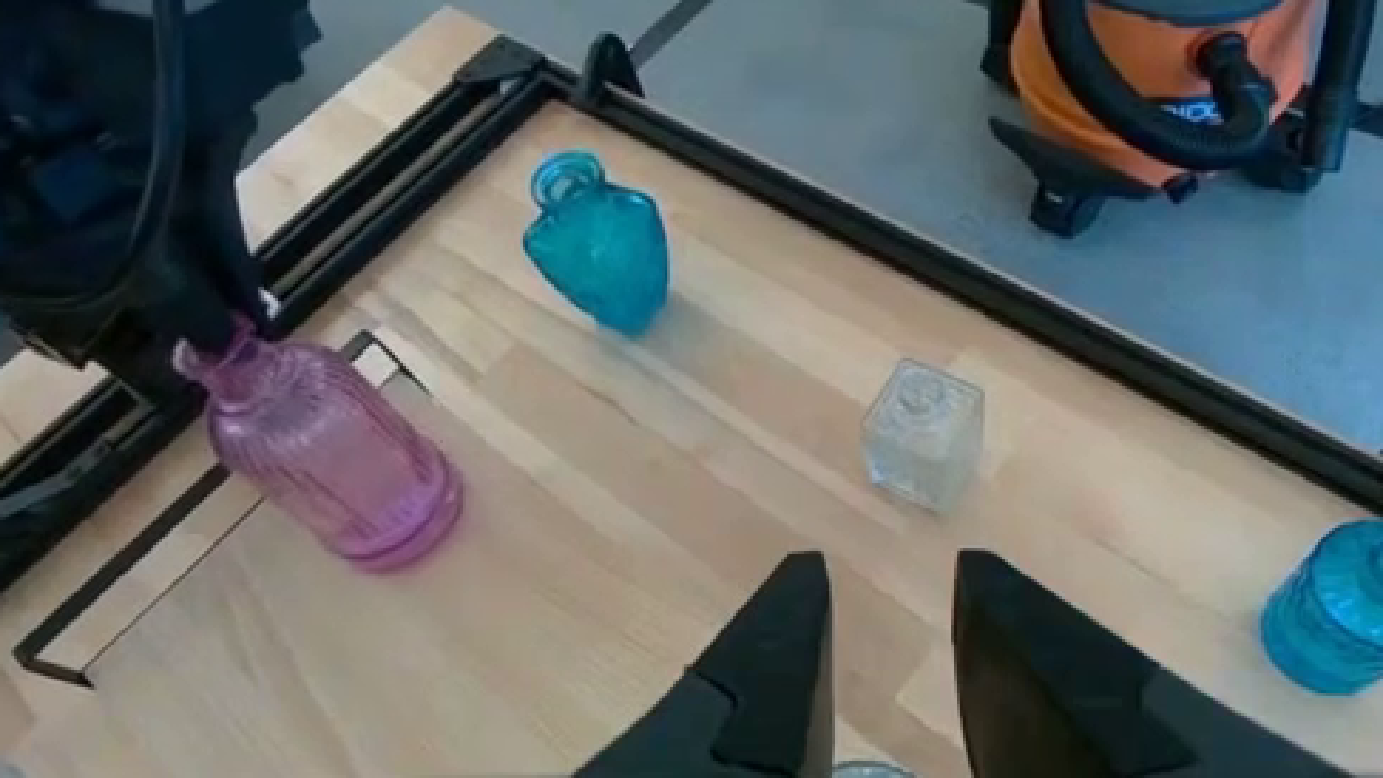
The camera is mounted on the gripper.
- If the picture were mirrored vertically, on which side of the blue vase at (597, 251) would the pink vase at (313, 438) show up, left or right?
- Left
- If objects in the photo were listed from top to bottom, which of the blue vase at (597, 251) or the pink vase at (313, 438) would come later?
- The pink vase
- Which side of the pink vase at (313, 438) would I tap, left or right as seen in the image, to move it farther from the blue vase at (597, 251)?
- Right
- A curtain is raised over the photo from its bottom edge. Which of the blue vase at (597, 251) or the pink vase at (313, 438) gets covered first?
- The pink vase
